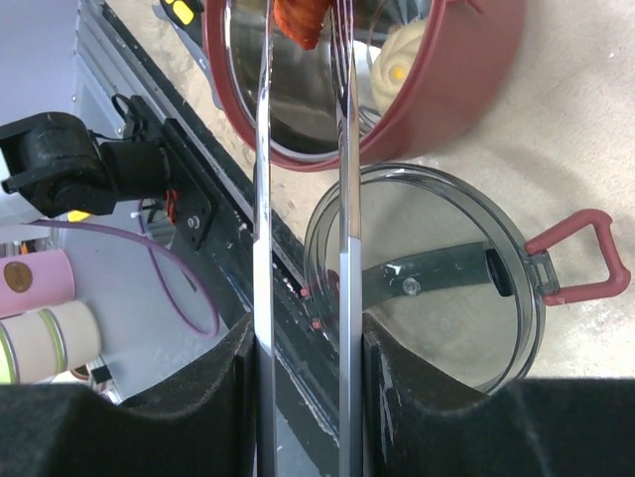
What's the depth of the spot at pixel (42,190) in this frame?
366 mm
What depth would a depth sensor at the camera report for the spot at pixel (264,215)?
117 mm
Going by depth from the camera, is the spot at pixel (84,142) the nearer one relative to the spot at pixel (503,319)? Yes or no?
no
